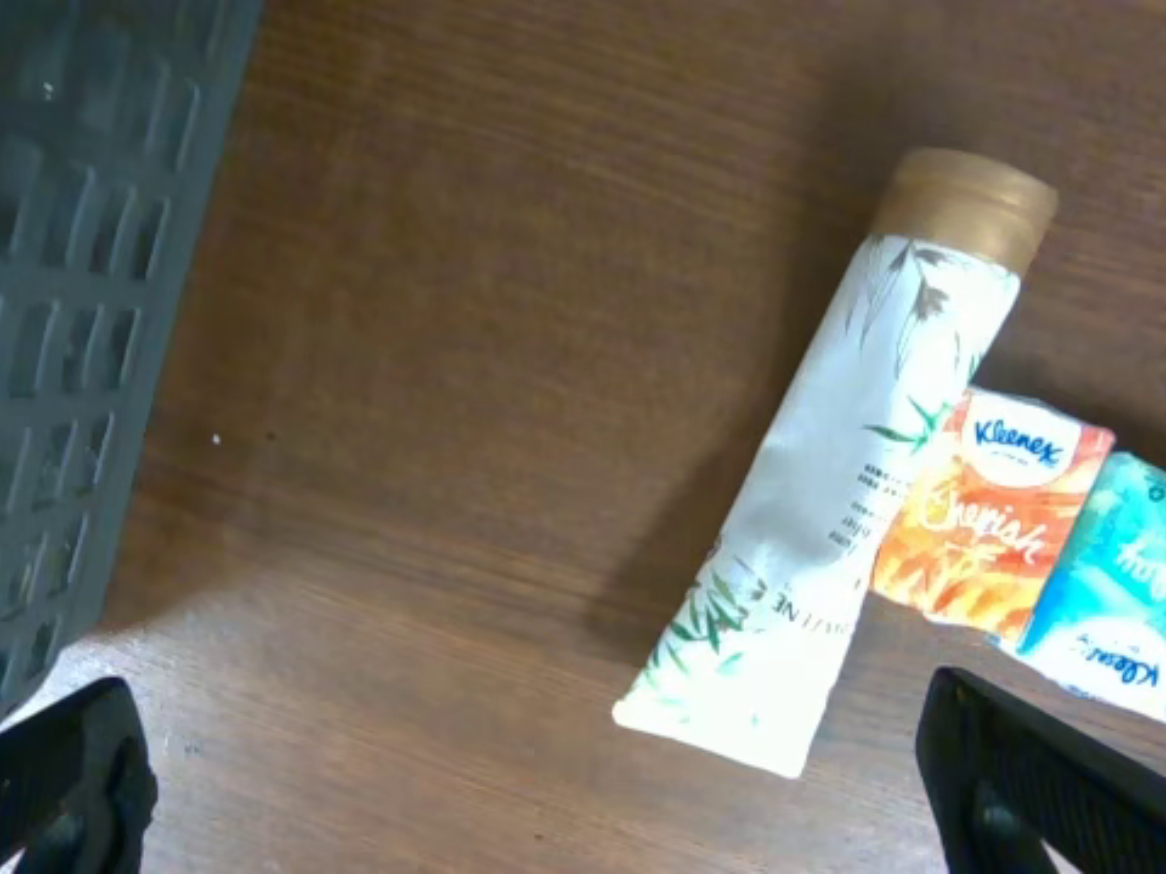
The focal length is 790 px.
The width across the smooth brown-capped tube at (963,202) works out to 0.028 metres.
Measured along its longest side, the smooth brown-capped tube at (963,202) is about 0.049 metres.
